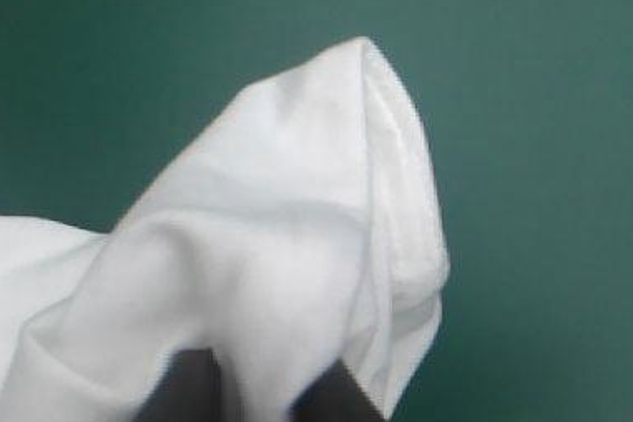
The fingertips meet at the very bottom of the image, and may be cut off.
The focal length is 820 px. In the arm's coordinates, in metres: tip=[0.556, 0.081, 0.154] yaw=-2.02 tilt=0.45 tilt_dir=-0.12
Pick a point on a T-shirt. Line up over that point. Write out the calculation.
T-shirt: pixel (266, 251)
Spot straight below the gripper: (256, 409)
Error right in the image: about 0.003 m
Error up in the image: about 0.024 m
Image right, in the arm's axes = (cos(yaw), sin(yaw)) = (cos(-2.02), sin(-2.02)) = (-0.434, -0.901)
Image up, in the arm's axes = (-sin(yaw), cos(yaw)) = (0.901, -0.434)
Move = error right * image right + error up * image up = 0.003 * (-0.434, -0.901) + 0.024 * (0.901, -0.434) = (0.020, -0.013) m
Target = tip + move = (0.556, 0.081) + (0.020, -0.013) = (0.576, 0.068) m
Length of the move = sqrt(0.020^2 + (-0.013)^2) = 0.024 m
Lined up already (within 0.02 m)? 0.024 >= 0.02, so no
